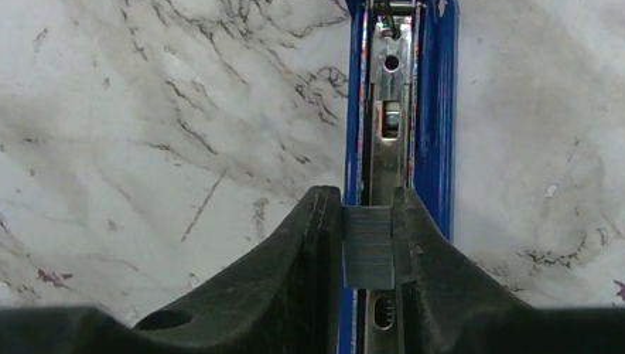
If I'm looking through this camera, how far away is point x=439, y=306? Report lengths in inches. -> I'd estimate 3.0 in.
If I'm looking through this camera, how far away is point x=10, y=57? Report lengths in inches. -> I'd estimate 9.0 in.
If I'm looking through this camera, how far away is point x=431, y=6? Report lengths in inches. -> I'd estimate 6.2 in.
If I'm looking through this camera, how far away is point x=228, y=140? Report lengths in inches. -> I'd estimate 8.3 in.
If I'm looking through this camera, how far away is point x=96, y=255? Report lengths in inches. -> I'd estimate 9.3 in.
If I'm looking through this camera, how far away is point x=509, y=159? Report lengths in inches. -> I'd estimate 7.3 in.
